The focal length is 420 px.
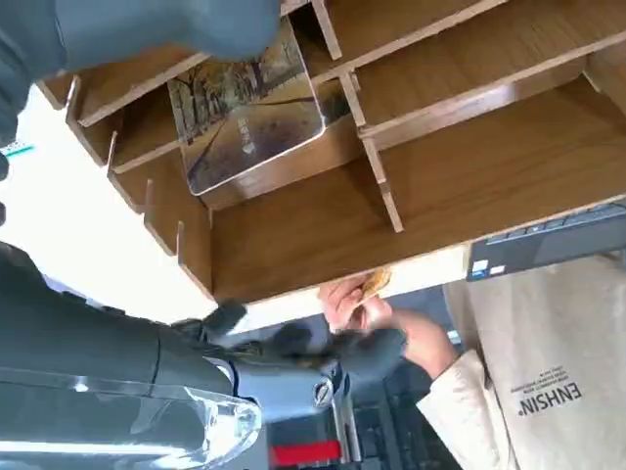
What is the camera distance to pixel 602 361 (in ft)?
2.186

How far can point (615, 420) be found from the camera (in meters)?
0.631

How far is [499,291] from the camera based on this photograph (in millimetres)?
755

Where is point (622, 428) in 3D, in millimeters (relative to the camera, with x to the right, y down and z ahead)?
(443, 278, 625)

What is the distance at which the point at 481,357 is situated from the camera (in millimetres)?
741

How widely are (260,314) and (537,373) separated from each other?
45.4 centimetres

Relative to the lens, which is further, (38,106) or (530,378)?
(530,378)

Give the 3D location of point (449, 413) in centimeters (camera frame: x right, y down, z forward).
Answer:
(21.7, 28.6, 68.5)

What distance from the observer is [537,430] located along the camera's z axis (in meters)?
0.661

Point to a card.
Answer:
(250, 114)

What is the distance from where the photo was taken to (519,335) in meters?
0.716

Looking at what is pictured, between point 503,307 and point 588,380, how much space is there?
156mm

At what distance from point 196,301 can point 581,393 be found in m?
0.590

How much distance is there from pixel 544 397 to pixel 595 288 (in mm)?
199

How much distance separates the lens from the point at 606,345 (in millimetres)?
675

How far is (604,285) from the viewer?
71.6cm
